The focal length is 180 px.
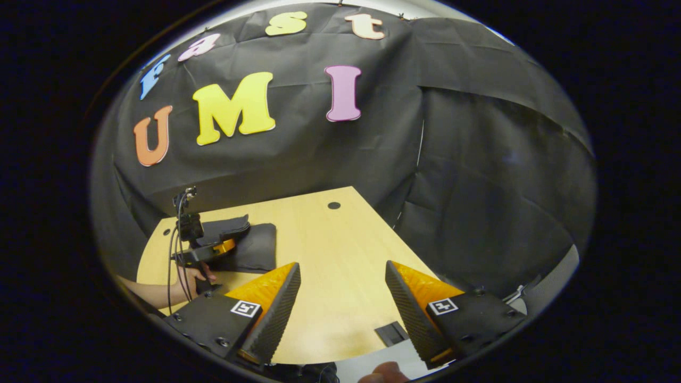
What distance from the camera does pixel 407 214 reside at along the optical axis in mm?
1044

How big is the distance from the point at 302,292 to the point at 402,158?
0.825 m

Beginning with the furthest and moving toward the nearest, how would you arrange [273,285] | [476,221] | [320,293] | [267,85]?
[476,221]
[267,85]
[320,293]
[273,285]

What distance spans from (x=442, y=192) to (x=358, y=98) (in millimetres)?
693

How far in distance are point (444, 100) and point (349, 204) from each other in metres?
0.764

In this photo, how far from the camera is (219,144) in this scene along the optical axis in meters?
0.542

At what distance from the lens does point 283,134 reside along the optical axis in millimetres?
620

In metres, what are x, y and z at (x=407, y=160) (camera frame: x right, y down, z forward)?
(0.362, -0.221, 0.869)

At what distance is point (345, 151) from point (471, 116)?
2.166 ft

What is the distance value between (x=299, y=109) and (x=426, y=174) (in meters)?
0.751

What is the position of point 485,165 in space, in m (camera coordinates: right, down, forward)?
(0.669, -0.160, 0.570)

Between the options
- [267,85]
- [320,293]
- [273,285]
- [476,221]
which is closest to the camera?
[273,285]

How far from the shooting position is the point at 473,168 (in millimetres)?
631

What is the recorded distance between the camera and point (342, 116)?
0.660 meters

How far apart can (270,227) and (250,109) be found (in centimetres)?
52.6

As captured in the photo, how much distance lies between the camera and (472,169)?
2.098 feet

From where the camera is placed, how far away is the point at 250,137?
0.579 metres

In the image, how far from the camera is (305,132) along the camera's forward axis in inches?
25.46

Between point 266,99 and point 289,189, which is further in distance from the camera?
point 289,189

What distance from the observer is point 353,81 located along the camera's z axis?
583 mm

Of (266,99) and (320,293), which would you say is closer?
(320,293)

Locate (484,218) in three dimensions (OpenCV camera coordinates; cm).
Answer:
(73.5, 13.4, 63.7)

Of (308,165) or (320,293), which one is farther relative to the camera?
(308,165)
